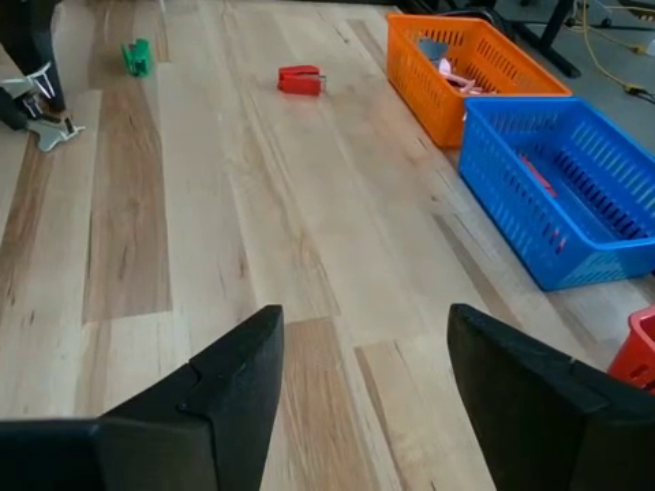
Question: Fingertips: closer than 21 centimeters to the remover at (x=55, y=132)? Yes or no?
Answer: No.

